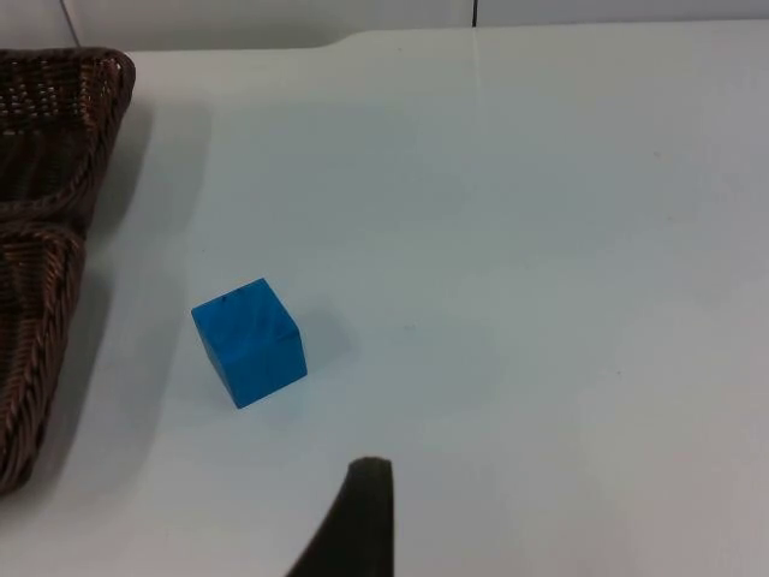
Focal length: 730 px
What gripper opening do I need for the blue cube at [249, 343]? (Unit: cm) Roughly 5.2 cm.
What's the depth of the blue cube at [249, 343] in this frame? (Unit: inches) Maybe 16.7 in.
